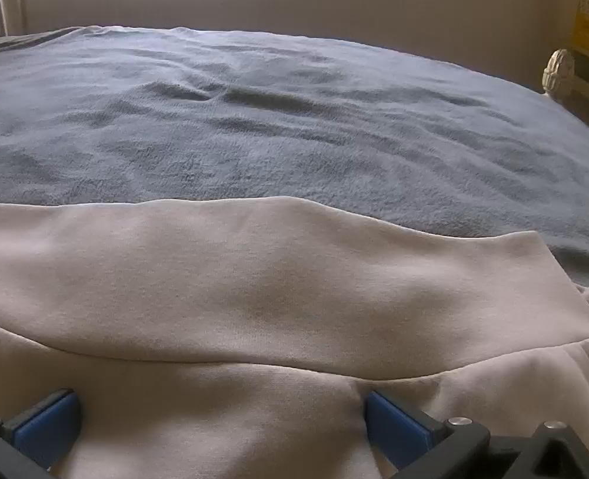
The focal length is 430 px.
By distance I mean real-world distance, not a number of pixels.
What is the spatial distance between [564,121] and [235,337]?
0.84 meters

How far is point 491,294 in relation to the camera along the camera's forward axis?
0.19 metres

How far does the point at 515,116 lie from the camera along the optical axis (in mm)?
602

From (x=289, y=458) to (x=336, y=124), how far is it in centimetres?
34.1

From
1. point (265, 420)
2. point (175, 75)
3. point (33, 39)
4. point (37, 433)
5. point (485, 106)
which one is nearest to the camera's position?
point (37, 433)

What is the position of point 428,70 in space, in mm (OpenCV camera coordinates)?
(254, -311, 742)

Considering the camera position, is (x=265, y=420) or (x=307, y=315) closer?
(x=265, y=420)

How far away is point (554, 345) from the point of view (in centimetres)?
16.2

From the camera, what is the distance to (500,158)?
0.42 meters

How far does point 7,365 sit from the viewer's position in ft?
0.40

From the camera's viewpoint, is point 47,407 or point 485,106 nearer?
point 47,407

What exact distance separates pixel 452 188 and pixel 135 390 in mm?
286

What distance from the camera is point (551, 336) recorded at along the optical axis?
0.551ft

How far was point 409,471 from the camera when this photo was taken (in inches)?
2.83

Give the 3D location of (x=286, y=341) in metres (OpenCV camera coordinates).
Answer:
(-0.002, 0.035, 0.147)

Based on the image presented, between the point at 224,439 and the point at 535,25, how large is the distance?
1876 mm

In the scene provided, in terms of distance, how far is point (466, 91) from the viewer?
66.4 centimetres

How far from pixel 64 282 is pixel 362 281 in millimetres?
119

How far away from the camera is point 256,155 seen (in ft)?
1.08

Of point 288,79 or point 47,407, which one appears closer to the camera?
point 47,407

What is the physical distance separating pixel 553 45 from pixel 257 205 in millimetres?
1833

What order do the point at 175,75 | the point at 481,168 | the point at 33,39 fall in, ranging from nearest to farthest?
the point at 481,168 → the point at 175,75 → the point at 33,39

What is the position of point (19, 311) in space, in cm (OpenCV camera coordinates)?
(-10.1, 2.5, 13.7)
